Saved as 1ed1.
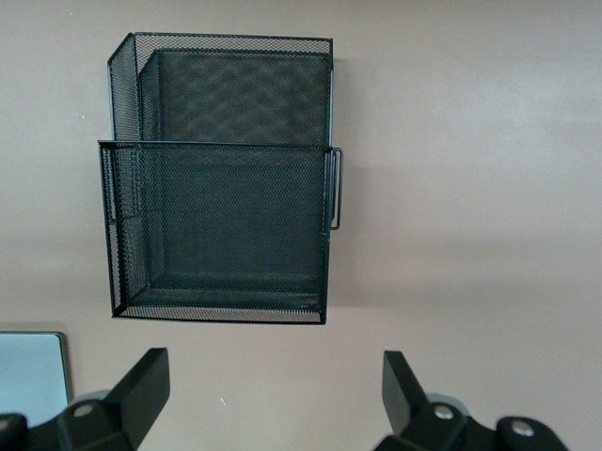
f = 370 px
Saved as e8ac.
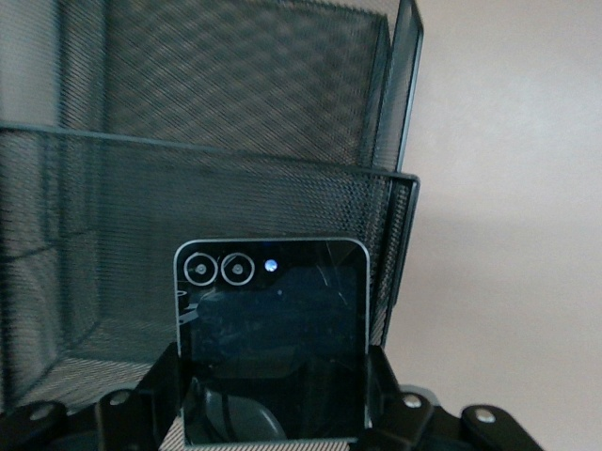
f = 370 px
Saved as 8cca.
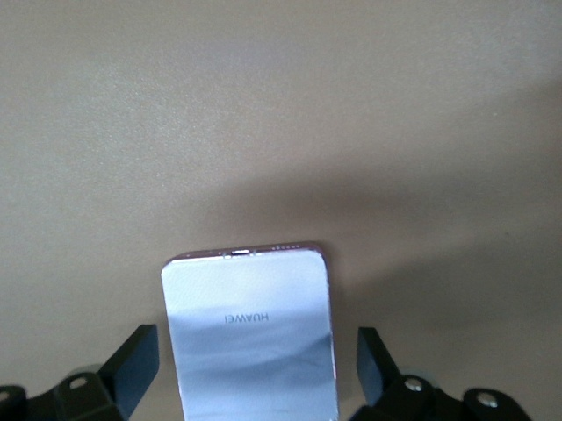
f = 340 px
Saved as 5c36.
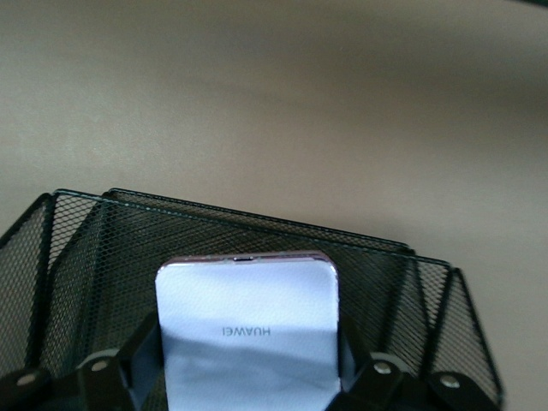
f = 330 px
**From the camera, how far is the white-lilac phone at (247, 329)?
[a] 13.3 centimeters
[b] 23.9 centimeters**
a

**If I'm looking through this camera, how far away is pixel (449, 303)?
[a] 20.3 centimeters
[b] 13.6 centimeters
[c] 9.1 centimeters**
a

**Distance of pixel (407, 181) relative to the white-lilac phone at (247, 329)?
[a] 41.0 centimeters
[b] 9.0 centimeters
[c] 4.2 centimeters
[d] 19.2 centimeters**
d

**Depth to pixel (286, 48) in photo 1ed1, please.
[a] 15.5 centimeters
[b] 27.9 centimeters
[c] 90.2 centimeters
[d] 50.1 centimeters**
d

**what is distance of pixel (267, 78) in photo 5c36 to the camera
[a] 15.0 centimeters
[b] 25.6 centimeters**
b

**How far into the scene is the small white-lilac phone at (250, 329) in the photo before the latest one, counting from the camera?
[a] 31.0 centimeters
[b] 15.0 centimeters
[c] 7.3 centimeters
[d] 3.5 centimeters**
b

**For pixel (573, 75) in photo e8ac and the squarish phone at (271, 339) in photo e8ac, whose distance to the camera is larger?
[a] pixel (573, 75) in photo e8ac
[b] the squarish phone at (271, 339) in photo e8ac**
a

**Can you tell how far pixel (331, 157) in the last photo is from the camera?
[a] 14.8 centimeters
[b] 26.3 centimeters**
b

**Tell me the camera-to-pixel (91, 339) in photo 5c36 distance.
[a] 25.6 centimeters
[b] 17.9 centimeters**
a

